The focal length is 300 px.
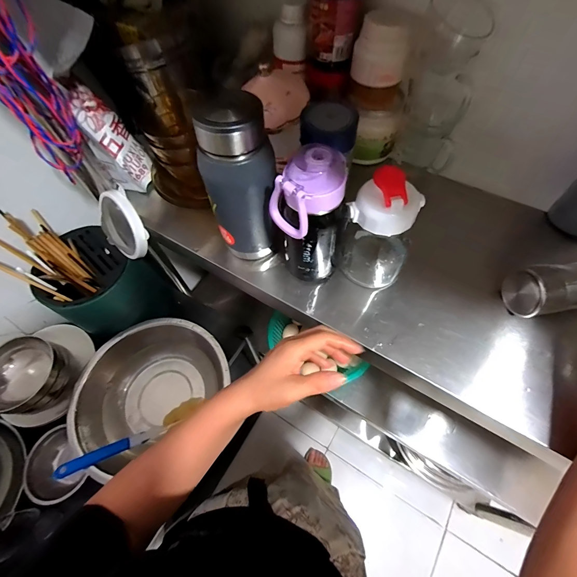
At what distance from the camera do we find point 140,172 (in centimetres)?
53.7

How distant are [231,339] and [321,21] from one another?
0.62 meters

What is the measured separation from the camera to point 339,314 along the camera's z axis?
55.3cm

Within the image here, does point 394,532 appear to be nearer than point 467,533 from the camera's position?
No

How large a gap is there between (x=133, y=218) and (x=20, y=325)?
1.334 feet

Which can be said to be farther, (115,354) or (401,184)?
(115,354)

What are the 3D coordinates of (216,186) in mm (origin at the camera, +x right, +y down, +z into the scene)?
(-90, -128, 375)

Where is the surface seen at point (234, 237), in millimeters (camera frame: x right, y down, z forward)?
(-80, -75, 442)

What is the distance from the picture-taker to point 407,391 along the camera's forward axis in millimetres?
781

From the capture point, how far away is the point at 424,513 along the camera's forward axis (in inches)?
45.36

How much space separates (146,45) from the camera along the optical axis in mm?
472

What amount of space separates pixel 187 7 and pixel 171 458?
2.208 ft

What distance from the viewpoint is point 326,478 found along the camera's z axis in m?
1.16

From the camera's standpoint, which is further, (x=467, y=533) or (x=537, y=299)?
(x=467, y=533)

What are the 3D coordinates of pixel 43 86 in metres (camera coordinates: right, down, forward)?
(-0.320, -0.264, 0.392)

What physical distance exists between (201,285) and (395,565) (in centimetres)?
126.0

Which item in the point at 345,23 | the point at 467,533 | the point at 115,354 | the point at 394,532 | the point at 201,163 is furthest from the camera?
the point at 394,532

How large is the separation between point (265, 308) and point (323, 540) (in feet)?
2.16

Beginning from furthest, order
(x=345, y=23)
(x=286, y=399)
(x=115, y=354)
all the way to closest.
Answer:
(x=115, y=354), (x=345, y=23), (x=286, y=399)

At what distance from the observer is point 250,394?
331 mm

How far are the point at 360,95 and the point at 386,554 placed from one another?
59.05 inches

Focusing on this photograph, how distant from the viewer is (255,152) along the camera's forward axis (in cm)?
33.6

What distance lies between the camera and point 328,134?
1.151 feet
